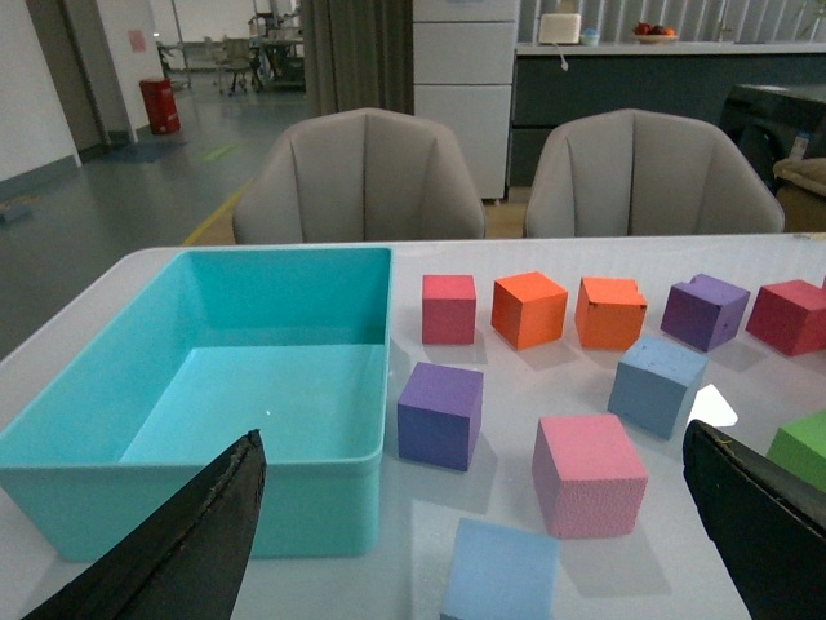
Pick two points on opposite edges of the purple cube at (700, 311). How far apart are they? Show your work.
Actual size ≈ 8.2 cm
Edge pixels: (667, 299), (739, 325)
Size in the image = √((739 − 667)² + (325 − 299)²) = 77 px
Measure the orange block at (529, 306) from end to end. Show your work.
Actual size ≈ 8.4 cm
Edge pixels: (529, 273), (529, 346)
Size in the image = 346 − 273 = 73 px
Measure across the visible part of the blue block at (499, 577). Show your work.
Actual size ≈ 5.4 cm
Edge pixels: (452, 568), (553, 588)
Size in the image = √((553 − 452)² + (588 − 568)²) = 103 px
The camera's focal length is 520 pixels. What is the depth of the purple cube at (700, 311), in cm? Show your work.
Distance from the camera = focal length × actual size / size in the image = 520 × 8.2 / 77 = 55.4 cm
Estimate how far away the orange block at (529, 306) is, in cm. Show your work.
Distance from the camera = focal length × actual size / size in the image = 520 × 8.4 / 73 = 59.8 cm
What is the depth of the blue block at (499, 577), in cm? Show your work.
Distance from the camera = focal length × actual size / size in the image = 520 × 5.4 / 103 = 27.3 cm
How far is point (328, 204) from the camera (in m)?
1.027
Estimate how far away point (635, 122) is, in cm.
104.4
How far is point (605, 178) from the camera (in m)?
1.022
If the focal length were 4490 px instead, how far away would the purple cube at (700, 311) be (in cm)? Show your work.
Distance from the camera = focal length × actual size / size in the image = 4490 × 8.2 / 77 = 478.2 cm
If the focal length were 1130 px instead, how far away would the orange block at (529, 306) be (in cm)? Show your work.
Distance from the camera = focal length × actual size / size in the image = 1130 × 8.4 / 73 = 130.0 cm
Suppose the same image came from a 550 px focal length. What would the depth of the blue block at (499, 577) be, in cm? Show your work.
Distance from the camera = focal length × actual size / size in the image = 550 × 5.4 / 103 = 28.8 cm
